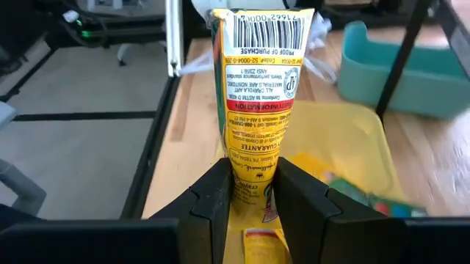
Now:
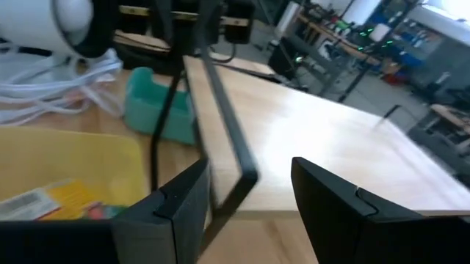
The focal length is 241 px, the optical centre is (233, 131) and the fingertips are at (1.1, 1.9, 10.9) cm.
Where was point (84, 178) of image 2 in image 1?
[309, 152]
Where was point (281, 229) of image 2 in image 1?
out of view
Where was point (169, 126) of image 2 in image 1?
[399, 92]
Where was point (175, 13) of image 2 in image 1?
out of view
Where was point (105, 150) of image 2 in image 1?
[331, 122]
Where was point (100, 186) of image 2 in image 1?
[325, 162]
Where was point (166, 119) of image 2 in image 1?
[398, 83]
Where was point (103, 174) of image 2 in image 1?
[328, 149]
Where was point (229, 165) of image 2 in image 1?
out of view
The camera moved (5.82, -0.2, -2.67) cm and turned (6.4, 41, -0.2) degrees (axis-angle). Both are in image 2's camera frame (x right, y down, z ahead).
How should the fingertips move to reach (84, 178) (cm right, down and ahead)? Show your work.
Same point in image 1: (309, 152)
Lens distortion: small
With the camera's turn undone = (309, 152) rotated by (-6.4, -41, 0.2) degrees = (128, 182)
Disparity in x = 128 − 84 = 44 px
Pixels from centre = 128 − 233 = -105 px
Depth = (focal length × move right − pixels from centre × move ahead) ÷ disparity = (241 × 5.82 − (-105) × (-2.67)) ÷ 44 = (1402.62 − 280.35) ÷ 44 = 1122.27 ÷ 44 = 25.5 cm
Right of the camera ≈ -15.9 cm
Down from the camera ≈ 5.1 cm
From the fingertips = (right, down, depth) − fingertips = (-15.9, 5.1, 25.5) − (1.1, 1.9, 10.9) = (-17.0, 3.2, 14.6) cm
Would closing now pinch that exact spot? no
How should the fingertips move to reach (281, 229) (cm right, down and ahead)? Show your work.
Same point in image 1: out of view, so can't triangulate
Depth by eye ≈ 33.4 cm
Right of the camera ≈ 6.8 cm
Down from the camera ≈ 13.8 cm
From the fingertips = (right, down, depth) − fingertips = (6.8, 13.8, 33.4) − (1.1, 1.9, 10.9) = (5.7, 11.9, 22.5) cm
Would closing now pinch that exact spot? no
